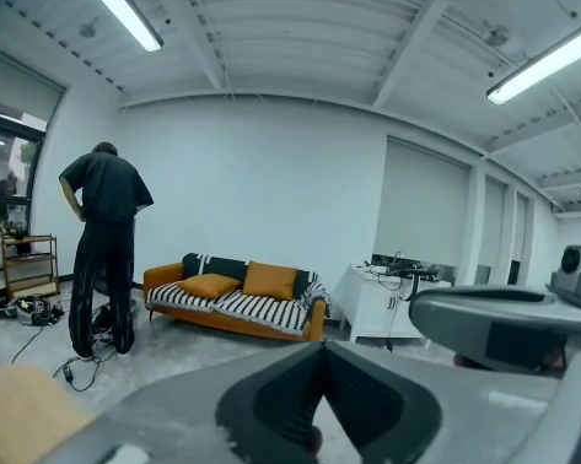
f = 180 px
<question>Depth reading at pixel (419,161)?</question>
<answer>6.6 ft.</answer>
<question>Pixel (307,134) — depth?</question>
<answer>About 6.6 ft.</answer>
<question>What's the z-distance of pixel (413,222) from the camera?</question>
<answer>It's roughly 6.7 ft from the lens.</answer>
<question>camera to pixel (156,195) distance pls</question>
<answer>Roughly 7.1 ft.</answer>
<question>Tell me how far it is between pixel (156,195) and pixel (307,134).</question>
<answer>That's roughly 6.5 ft.</answer>
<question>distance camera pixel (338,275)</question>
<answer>I'd say 6.5 ft.</answer>
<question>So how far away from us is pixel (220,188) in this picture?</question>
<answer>Estimated at 6.9 ft.</answer>
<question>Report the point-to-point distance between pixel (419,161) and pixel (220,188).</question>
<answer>It comes to 8.2 ft.</answer>
